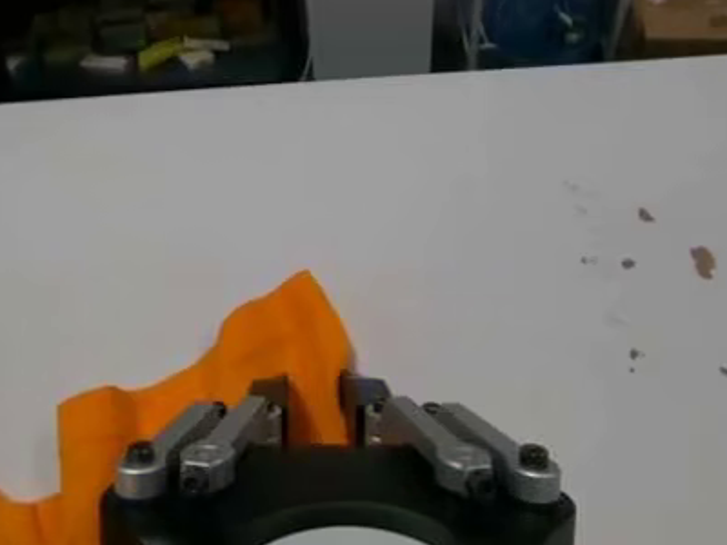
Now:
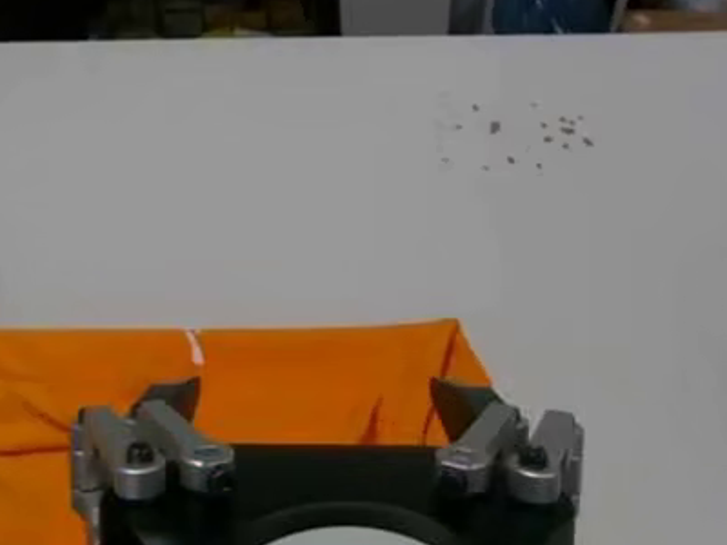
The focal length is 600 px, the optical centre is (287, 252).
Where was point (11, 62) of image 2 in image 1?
out of view
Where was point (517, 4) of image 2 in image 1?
out of view
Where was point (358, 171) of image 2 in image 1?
[462, 391]
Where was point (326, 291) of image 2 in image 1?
out of view
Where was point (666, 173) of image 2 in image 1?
out of view
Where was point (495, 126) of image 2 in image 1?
[701, 258]
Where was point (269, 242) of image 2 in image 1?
out of view
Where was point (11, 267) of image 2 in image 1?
out of view
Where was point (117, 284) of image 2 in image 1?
out of view
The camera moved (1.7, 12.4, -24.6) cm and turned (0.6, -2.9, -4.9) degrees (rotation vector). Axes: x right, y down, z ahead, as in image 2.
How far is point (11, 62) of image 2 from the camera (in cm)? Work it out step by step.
In image 1: out of view, so can't triangulate
Estimated depth ~ 65.0 cm
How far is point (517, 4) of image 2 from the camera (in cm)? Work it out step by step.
In image 1: out of view, so can't triangulate
Estimated depth ~ 154.5 cm
